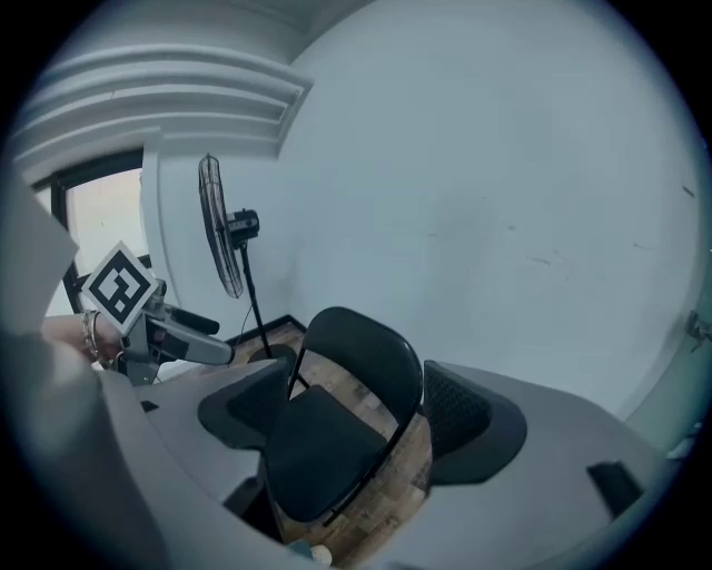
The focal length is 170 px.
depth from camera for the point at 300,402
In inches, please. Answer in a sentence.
The distance from the camera to the point at 300,402 is 23.3 inches.
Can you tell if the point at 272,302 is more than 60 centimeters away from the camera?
yes
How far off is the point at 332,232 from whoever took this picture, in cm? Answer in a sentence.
From the viewpoint of this photo, the point at 332,232 is 95.8 centimeters away.
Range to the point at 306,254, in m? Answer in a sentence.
The distance from the camera to the point at 306,254 is 1.201 meters.
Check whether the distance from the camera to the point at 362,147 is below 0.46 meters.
no
